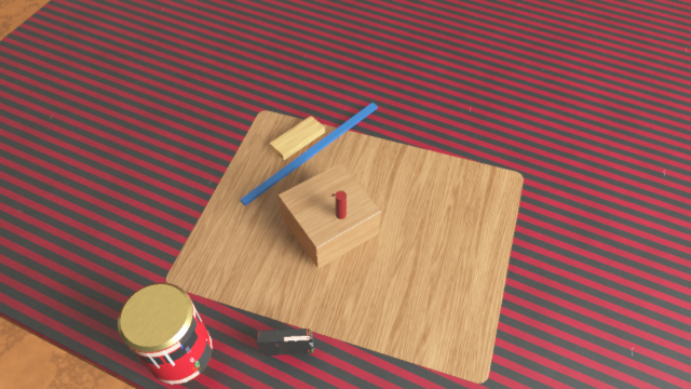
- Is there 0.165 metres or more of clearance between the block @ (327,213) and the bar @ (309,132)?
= No.
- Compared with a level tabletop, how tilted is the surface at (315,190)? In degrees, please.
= 0
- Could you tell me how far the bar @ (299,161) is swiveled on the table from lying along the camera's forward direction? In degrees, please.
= 45
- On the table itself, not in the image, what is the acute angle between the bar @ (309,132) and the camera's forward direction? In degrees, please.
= 47
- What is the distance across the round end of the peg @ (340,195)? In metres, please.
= 0.014
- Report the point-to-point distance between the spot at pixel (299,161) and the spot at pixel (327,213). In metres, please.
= 0.136
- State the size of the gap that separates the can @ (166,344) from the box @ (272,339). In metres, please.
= 0.056
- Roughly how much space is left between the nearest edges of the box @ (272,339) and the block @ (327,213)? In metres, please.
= 0.096
